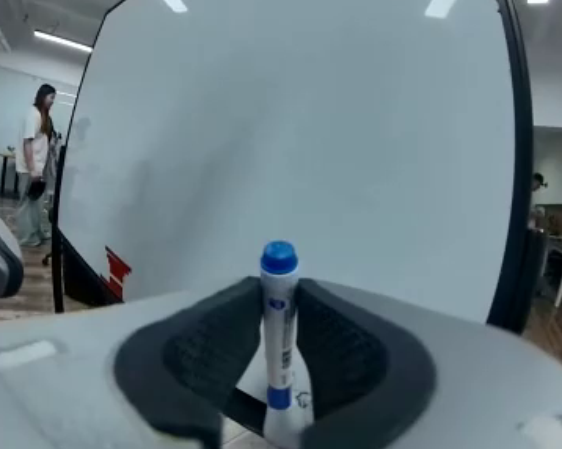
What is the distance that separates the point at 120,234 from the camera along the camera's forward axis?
1.576ft

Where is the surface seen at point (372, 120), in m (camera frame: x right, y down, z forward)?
(0.106, -0.115, 0.240)

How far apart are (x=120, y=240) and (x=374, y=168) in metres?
0.53

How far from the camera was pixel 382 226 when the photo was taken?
25.2 cm

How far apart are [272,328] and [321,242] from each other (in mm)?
167

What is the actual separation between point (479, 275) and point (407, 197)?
0.379 ft

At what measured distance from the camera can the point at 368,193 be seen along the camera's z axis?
0.25 metres

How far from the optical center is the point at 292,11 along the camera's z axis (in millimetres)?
260

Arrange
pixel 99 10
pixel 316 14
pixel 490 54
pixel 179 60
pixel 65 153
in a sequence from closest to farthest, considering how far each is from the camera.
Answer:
pixel 490 54 → pixel 316 14 → pixel 179 60 → pixel 65 153 → pixel 99 10

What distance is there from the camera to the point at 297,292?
0.12 m

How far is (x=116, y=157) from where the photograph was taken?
0.48 meters

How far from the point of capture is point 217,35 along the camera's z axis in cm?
32.4

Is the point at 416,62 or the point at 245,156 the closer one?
the point at 416,62

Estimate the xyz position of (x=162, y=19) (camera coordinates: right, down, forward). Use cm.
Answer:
(-29.7, -47.8, 39.5)

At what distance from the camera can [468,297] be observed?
8.62 inches

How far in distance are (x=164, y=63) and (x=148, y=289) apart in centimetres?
46.9

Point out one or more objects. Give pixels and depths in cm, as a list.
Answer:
- blue cap [278, 258]: 11.1 cm

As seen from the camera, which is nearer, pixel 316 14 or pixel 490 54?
pixel 490 54
